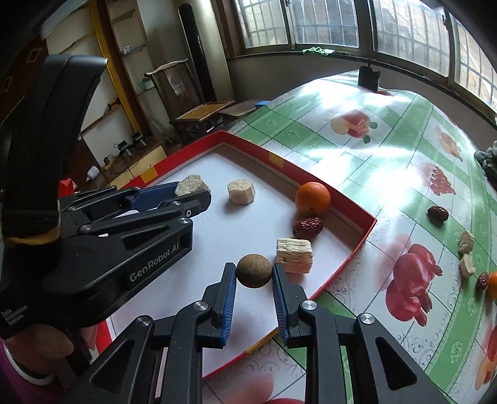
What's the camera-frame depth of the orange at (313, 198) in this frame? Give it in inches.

6.5 in

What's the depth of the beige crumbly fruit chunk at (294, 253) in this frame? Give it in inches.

5.4 in

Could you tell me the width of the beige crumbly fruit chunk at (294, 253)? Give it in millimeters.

27 mm

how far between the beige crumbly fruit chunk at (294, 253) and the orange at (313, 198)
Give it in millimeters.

58 mm

